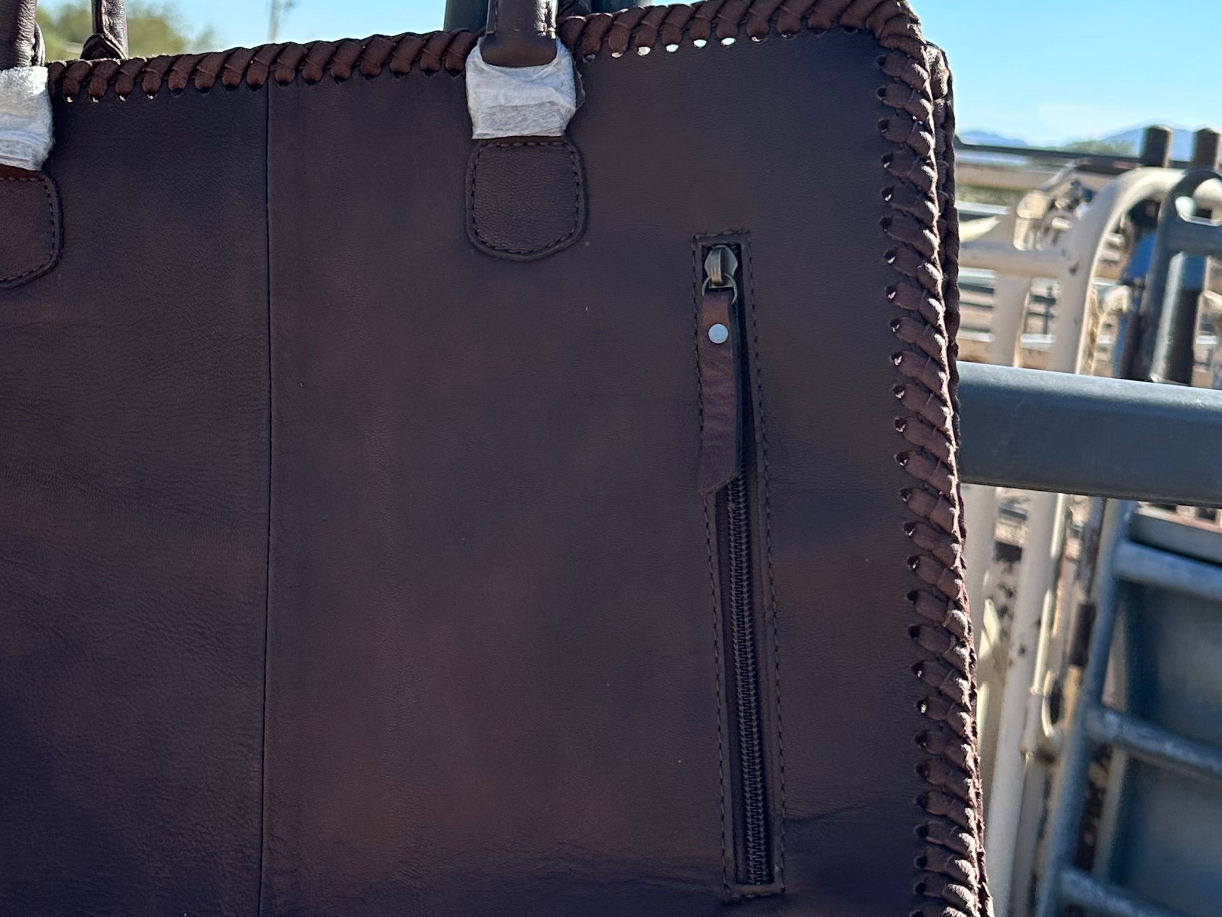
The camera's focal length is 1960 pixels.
Longest visible extent of the zipper at x=735, y=551?
[1] 0.045 metres [2] 0.179 metres [3] 0.113 metres [4] 0.071 metres
Answer:
2
Distance, the zipper at x=735, y=551 to the brown leather handbag at x=323, y=484?
[1] 0.118 metres [2] 0.238 metres [3] 0.029 metres [4] 0.058 metres
Answer:
1
